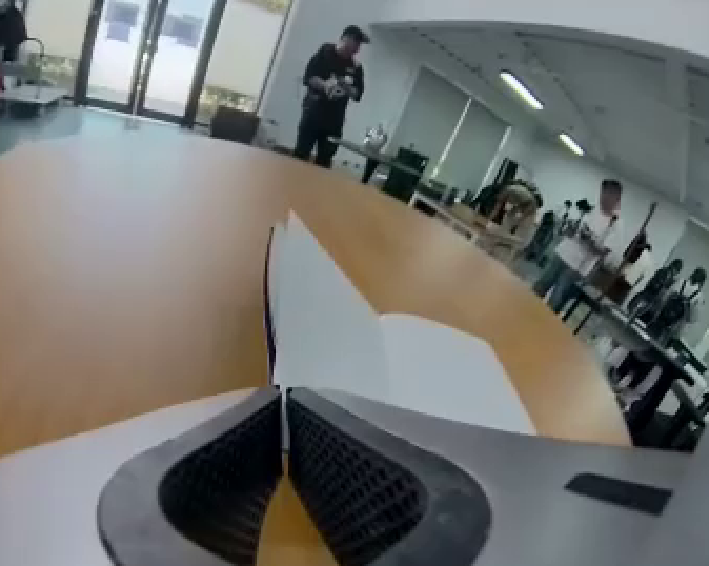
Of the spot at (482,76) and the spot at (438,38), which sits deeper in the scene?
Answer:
The spot at (482,76).
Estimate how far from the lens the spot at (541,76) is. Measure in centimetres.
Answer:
342 cm.
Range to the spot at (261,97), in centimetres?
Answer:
357 cm.
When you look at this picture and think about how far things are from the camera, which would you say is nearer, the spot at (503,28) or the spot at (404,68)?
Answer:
The spot at (503,28).
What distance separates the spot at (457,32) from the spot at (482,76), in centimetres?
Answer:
160 cm.
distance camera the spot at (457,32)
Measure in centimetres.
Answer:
330 cm.
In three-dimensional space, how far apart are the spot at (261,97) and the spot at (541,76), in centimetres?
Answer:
366 cm.
